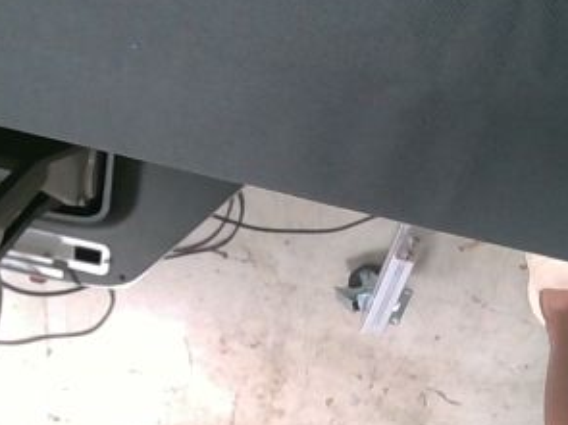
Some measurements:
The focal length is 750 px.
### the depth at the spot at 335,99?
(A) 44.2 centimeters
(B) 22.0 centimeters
B

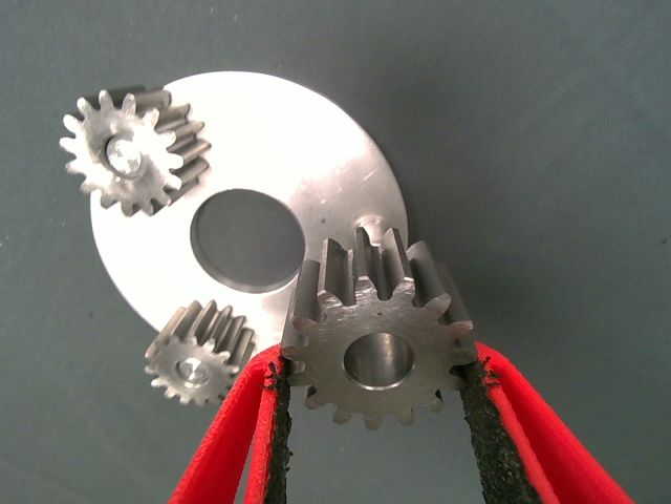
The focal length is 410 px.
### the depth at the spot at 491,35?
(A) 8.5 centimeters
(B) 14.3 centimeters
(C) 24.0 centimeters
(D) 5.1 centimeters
B

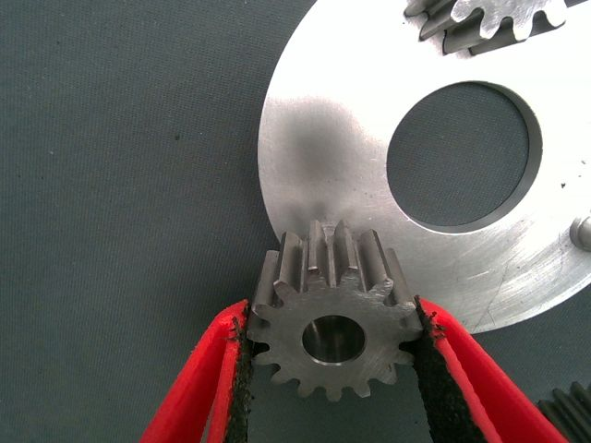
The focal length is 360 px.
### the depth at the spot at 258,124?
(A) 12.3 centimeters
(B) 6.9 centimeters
A

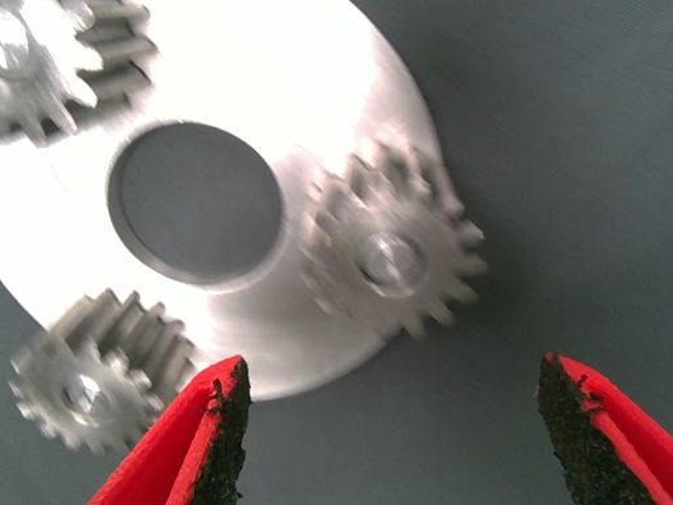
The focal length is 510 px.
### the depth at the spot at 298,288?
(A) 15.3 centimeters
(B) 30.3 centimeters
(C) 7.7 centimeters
A

